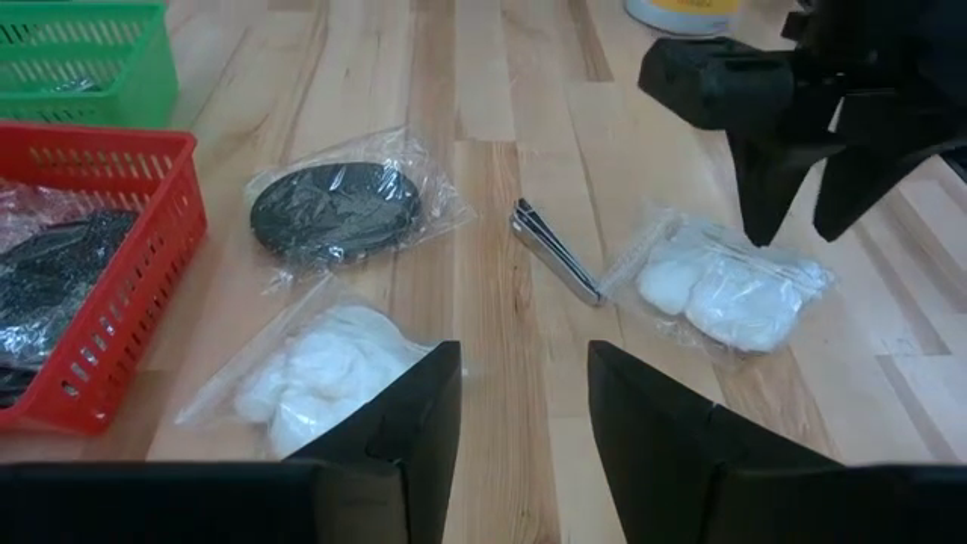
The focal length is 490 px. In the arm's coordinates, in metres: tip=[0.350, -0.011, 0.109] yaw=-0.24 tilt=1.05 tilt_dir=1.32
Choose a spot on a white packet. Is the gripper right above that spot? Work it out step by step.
White packet: at (327, 370)
Where the gripper would land: (506, 508)
Offset right in the image ≈ -0.077 m
Offset up in the image ≈ 0.047 m
Image right, in the arm's axes = (cos(yaw), sin(yaw)) = (cos(-0.24), sin(-0.24)) = (0.971, -0.238)
Image up, in the arm's axes = (-sin(yaw), cos(yaw)) = (0.238, 0.971)
Move = offset right × image right + offset up × image up = -0.077 × (0.971, -0.238) + 0.047 × (0.238, 0.971) = (-0.064, 0.064) m
Goal = tip + move = (0.350, -0.011) + (-0.064, 0.064) = (0.286, 0.053) m
Length of the move = √((-0.064)² + 0.064²) = 0.091 m
Lined up (within 0.02 m)? 0.091 ≥ 0.02, so no
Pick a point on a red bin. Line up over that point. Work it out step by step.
Red bin: at (144, 287)
Where the gripper would land: (506, 508)
Offset right in the image ≈ -0.169 m
Offset up in the image ≈ 0.085 m
Image right, in the arm's axes = (cos(yaw), sin(yaw)) = (cos(-0.24), sin(-0.24)) = (0.971, -0.238)
Image up, in the arm's axes = (-sin(yaw), cos(yaw)) = (0.238, 0.971)
Move = offset right × image right + offset up × image up = -0.169 × (0.971, -0.238) + 0.085 × (0.238, 0.971) = (-0.144, 0.123) m
Goal = tip + move = (0.350, -0.011) + (-0.144, 0.123) = (0.206, 0.112) m
Length of the move = √((-0.144)² + 0.123²) = 0.189 m
Lined up before moving (within 0.02 m)? 0.189 ≥ 0.02, so no
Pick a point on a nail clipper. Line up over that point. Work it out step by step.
Nail clipper: at (558, 251)
Where the gripper would land: (506, 508)
Offset right in the image ≈ 0.031 m
Offset up in the image ≈ 0.131 m
Image right, in the arm's axes = (cos(yaw), sin(yaw)) = (cos(-0.24), sin(-0.24)) = (0.971, -0.238)
Image up, in the arm's axes = (-sin(yaw), cos(yaw)) = (0.238, 0.971)
Move = offset right × image right + offset up × image up = 0.031 × (0.971, -0.238) + 0.131 × (0.238, 0.971) = (0.061, 0.120) m
Goal = tip + move = (0.350, -0.011) + (0.061, 0.120) = (0.411, 0.109) m
Length of the move = √(0.061² + 0.120²) = 0.135 m
Lined up before moving (within 0.02 m)? 0.135 ≥ 0.02, so no
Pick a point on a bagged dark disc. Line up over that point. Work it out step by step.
Bagged dark disc: at (336, 210)
Where the gripper would land: (506, 508)
Offset right in the image ≈ -0.099 m
Offset up in the image ≈ 0.162 m
Image right, in the arm's axes = (cos(yaw), sin(yaw)) = (cos(-0.24), sin(-0.24)) = (0.971, -0.238)
Image up, in the arm's axes = (-sin(yaw), cos(yaw)) = (0.238, 0.971)
Move = offset right × image right + offset up × image up = -0.099 × (0.971, -0.238) + 0.162 × (0.238, 0.971) = (-0.058, 0.181) m
Goal = tip + move = (0.350, -0.011) + (-0.058, 0.181) = (0.292, 0.170) m
Length of the move = √((-0.058)² + 0.181²) = 0.190 m
Lined up before moving (within 0.02 m)? 0.190 ≥ 0.02, so no
